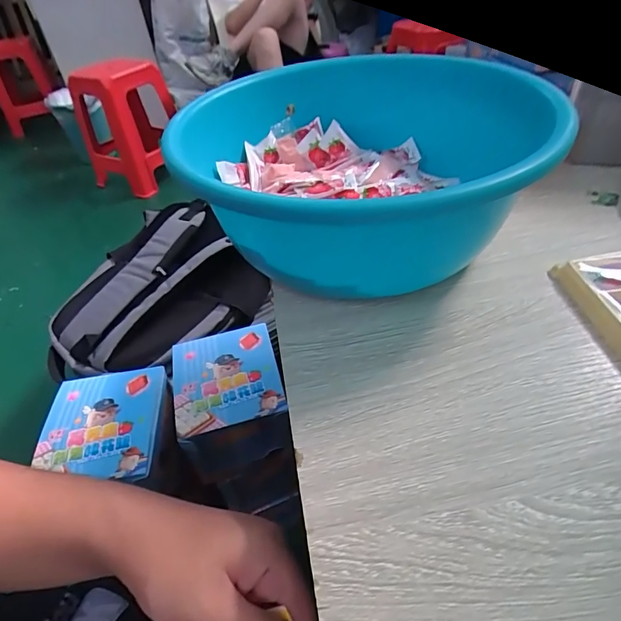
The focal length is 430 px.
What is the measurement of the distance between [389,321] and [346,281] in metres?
0.048

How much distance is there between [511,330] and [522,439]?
82mm

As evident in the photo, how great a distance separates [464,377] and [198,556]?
0.183 m

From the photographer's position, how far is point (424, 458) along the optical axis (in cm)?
22.9

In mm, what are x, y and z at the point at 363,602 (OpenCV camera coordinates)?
(23, 124, 184)

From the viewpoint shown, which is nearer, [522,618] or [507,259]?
[522,618]

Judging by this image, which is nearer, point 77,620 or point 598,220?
point 77,620

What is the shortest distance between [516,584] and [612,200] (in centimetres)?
34.3

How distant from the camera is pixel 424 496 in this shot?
214 millimetres

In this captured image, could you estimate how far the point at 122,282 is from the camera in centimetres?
86.8

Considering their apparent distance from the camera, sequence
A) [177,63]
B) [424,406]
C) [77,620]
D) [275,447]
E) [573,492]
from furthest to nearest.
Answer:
[177,63]
[275,447]
[77,620]
[424,406]
[573,492]

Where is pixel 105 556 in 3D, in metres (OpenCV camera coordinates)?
(-0.117, 0.141, 0.247)

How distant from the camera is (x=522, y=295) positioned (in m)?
0.309

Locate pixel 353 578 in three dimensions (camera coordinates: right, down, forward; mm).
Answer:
(19, 118, 191)

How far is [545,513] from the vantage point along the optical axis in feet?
0.666

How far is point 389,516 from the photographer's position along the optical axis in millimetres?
208

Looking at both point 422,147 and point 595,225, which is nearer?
point 595,225

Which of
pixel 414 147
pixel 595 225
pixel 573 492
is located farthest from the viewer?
pixel 414 147

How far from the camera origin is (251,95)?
398 millimetres

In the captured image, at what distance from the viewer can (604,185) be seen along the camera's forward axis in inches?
15.72

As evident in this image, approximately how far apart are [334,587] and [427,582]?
0.040m

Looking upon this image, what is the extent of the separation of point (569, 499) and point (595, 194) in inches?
11.91

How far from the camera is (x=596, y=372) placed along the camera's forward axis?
0.258 m
